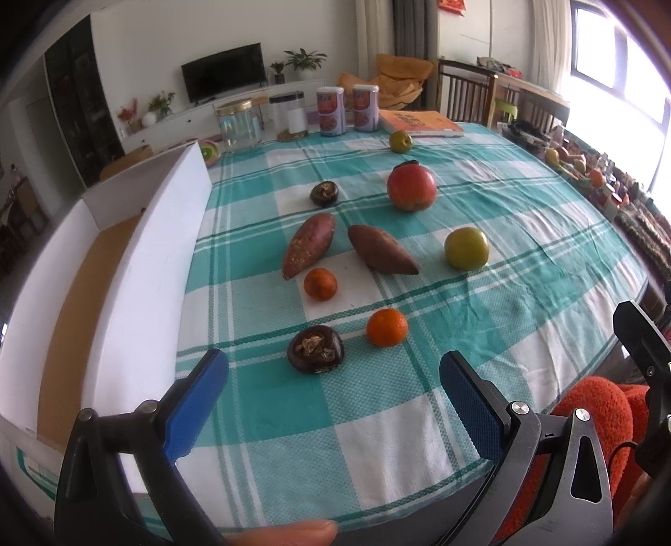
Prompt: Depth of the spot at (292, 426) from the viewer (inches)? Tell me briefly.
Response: The depth of the spot at (292, 426) is 7.0in.

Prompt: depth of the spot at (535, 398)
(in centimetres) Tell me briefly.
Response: Relative to the camera, the spot at (535, 398) sits at a depth of 16.4cm.

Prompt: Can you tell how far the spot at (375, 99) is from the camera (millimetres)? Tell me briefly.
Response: The spot at (375, 99) lies at roughly 499mm from the camera.

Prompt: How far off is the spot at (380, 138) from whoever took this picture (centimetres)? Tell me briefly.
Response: The camera sees the spot at (380, 138) at a depth of 52.7cm.

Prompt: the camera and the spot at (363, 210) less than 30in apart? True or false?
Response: true

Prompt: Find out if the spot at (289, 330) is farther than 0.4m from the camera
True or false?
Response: false

